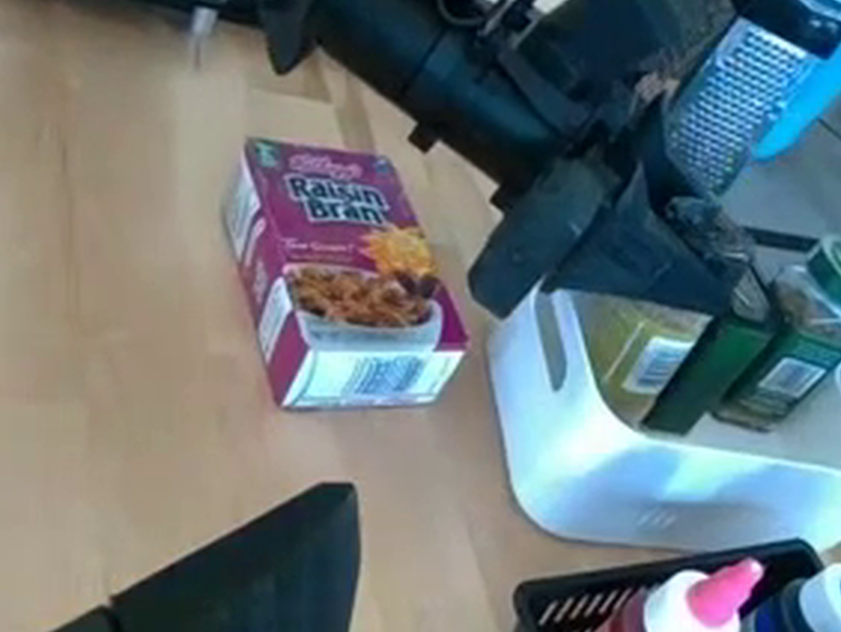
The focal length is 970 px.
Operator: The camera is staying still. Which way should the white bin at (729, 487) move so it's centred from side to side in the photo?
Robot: left
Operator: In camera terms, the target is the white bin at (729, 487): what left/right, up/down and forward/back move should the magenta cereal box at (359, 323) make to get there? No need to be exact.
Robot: right 15cm; down 7cm; forward 1cm
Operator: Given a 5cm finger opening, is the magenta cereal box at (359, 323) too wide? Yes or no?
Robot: yes
